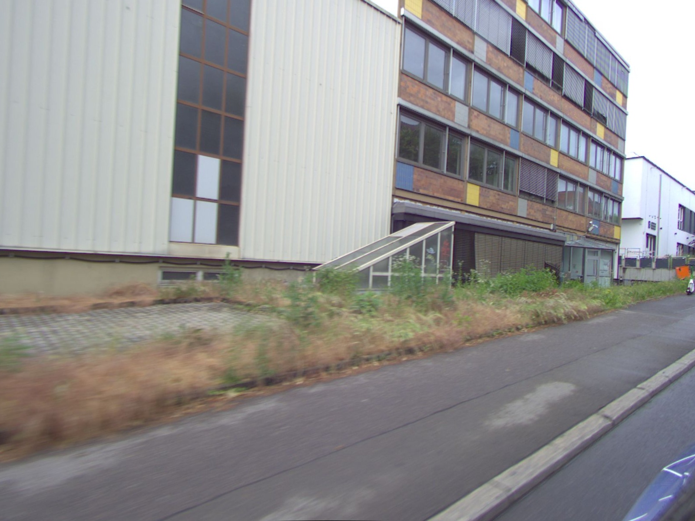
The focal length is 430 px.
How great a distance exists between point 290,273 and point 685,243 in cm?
5480

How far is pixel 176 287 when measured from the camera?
10389 mm

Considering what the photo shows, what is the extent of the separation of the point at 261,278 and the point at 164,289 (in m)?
2.96

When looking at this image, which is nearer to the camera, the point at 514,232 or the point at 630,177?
the point at 514,232

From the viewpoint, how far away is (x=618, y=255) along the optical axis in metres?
35.0

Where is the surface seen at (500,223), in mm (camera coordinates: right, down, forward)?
(7146, -1684, 20507)

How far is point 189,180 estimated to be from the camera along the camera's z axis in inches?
438

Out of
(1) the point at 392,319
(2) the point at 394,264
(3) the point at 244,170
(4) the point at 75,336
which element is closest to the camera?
(4) the point at 75,336

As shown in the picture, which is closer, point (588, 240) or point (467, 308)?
point (467, 308)

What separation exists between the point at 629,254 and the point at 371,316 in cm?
4206

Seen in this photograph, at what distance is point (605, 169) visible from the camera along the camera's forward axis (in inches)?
1253

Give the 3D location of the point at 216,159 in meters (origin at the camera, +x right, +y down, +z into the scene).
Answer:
(-3.59, -2.67, 11.62)

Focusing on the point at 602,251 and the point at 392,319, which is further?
the point at 602,251

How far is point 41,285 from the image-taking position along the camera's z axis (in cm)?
904

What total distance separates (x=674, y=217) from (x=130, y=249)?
2066 inches

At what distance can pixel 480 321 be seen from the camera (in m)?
7.17

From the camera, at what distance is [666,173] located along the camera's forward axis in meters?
42.9

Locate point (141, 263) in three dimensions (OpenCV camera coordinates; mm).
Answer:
(-5087, 79, 10453)

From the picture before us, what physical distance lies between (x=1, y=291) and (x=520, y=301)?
11.2m

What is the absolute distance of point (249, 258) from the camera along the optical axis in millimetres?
12265

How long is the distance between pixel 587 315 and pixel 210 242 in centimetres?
935

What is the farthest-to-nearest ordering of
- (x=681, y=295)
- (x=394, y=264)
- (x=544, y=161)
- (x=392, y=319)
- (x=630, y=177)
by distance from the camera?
(x=630, y=177), (x=544, y=161), (x=681, y=295), (x=394, y=264), (x=392, y=319)

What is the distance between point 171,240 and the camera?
35.7 ft
